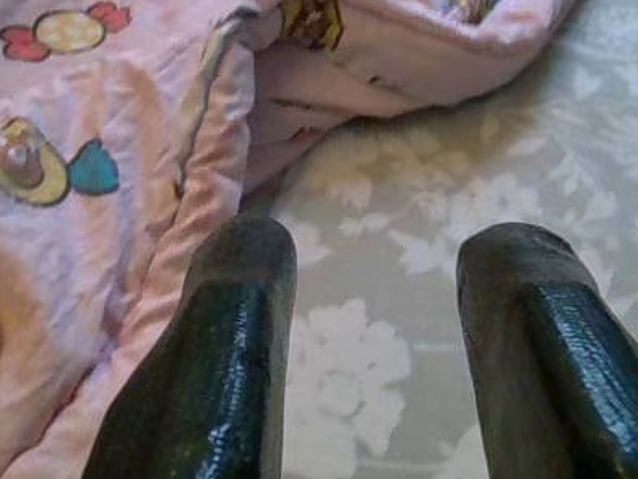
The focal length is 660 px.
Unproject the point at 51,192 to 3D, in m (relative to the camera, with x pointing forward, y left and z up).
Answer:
(0.375, 0.153, 0.027)

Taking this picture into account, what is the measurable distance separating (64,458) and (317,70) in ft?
0.929

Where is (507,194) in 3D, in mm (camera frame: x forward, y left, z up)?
(449, -130, 31)

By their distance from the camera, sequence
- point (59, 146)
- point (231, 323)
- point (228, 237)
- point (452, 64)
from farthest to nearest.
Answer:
point (452, 64) > point (59, 146) > point (228, 237) > point (231, 323)

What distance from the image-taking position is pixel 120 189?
387 millimetres

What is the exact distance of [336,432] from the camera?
344mm

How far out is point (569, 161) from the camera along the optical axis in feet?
1.536

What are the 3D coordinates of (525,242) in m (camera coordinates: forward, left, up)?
(0.089, -0.028, 0.000)

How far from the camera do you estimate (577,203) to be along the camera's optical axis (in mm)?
443

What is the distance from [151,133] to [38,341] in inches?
5.55

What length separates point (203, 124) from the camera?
385 mm

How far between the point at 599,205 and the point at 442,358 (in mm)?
168

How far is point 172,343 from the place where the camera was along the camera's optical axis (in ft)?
0.226

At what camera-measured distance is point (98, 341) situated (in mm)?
347

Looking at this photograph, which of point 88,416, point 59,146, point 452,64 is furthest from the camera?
point 452,64

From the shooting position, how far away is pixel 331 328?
1.255 ft

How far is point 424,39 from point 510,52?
0.078 metres

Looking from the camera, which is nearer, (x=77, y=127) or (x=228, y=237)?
(x=228, y=237)

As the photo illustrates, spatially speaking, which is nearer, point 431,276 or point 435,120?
point 431,276

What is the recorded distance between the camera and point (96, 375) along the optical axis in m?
0.338

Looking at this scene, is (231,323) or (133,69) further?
(133,69)

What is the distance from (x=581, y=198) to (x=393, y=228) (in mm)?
135

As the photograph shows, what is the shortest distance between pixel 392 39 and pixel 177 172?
0.173 m
